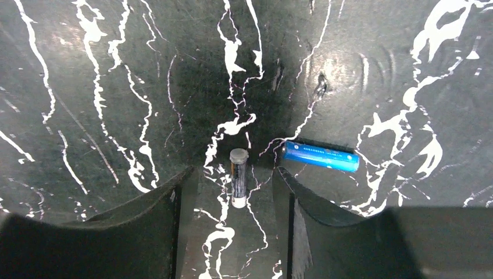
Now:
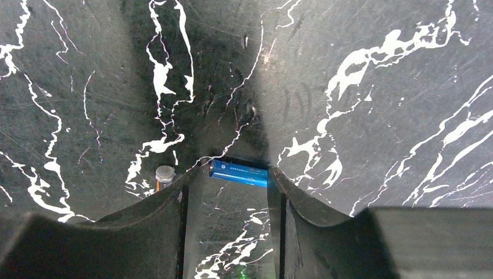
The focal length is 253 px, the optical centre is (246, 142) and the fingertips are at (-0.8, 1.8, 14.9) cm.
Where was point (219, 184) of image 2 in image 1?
[294, 169]
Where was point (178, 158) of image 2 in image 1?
[250, 140]
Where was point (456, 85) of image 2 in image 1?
out of view
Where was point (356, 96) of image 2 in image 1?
[454, 54]
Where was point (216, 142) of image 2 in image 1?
[288, 122]
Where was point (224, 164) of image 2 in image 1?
[297, 144]
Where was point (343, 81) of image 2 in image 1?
[435, 37]
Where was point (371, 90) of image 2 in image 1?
[477, 43]
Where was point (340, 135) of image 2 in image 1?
[435, 107]
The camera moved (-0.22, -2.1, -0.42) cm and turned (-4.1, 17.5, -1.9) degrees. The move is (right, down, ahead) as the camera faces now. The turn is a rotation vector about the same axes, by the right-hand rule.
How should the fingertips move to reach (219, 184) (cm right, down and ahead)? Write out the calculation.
Same point in image 1: (294, 169)
Lens distortion: small
Corrected for the turn = (294, 169) rotated by (4.1, -17.5, 1.9) degrees = (215, 151)
Parallax in y = 151 - 184 = -33 px
Pixels from centre = 151 - 142 = 9 px
Depth = (focal length * move down - pixels from centre * move ahead) / parallax = (253 * (-2.1) - 9 * (-0.42)) / (-33) = (-531.3 - (-3.78)) / (-33) = -527.52 / (-33) = 16.0 cm
Right of the camera = (x - centre x) * depth / focal length = (219 - 246) * 16.0 / 253 = -1.7 cm
Down from the camera = (y - centre y) * depth / focal length = (184 - 142) * 16.0 / 253 = 2.7 cm
From the fingertips = (right, down, depth) - fingertips = (-1.7, 2.7, 16.0) - (-0.8, 1.8, 14.9) = (-0.9, 0.9, 1.1) cm
Between the fingers? maybe
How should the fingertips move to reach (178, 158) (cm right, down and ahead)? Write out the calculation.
Same point in image 1: (250, 140)
Lens distortion: small
Corrected for the turn = (250, 140) rotated by (4.1, -17.5, 1.9) degrees = (171, 120)
Parallax in y = 120 - 158 = -38 px
Pixels from centre = 120 - 142 = -22 px
Depth = (focal length * move down - pixels from centre * move ahead) / parallax = (253 * (-2.1) - (-22) * (-0.42)) / (-38) = (-531.3 - 9.24) / (-38) = -540.54 / (-38) = 14.2 cm
Right of the camera = (x - centre x) * depth / focal length = (178 - 246) * 14.2 / 253 = -3.8 cm
Down from the camera = (y - centre y) * depth / focal length = (158 - 142) * 14.2 / 253 = 0.9 cm
From the fingertips = (right, down, depth) - fingertips = (-3.8, 0.9, 14.2) - (-0.8, 1.8, 14.9) = (-3.0, -0.9, -0.7) cm
Between the fingers? maybe
